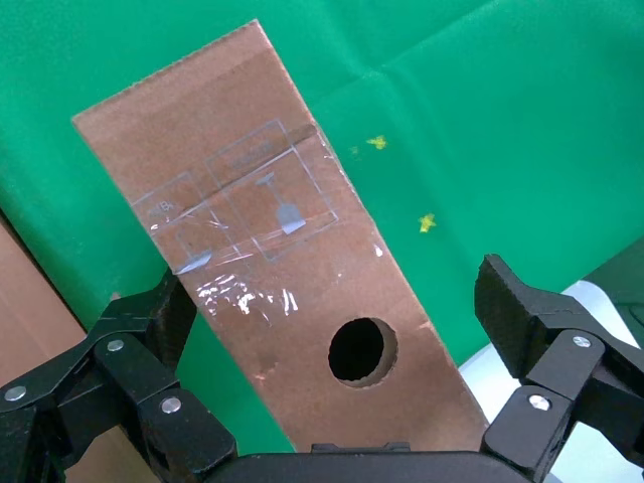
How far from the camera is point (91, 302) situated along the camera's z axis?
0.330m

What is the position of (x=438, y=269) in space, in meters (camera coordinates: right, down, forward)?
(0.102, 0.024, 0.388)

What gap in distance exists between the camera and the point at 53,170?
305 mm

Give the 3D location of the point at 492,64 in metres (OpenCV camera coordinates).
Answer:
(0.144, -0.149, 0.375)

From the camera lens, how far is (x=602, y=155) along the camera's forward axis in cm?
41.7

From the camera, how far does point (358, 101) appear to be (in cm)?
35.1

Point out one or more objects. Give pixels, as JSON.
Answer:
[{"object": "box", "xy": [282, 262]}]

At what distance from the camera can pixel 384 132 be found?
1.176ft

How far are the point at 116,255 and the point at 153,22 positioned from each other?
17.1 centimetres

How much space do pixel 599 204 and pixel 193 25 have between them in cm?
39.1

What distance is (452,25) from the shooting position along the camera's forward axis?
36.2 cm

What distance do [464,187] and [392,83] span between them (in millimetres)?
108

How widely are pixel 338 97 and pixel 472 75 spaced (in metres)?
0.118

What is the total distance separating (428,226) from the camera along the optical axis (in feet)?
1.243

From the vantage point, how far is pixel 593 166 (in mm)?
415
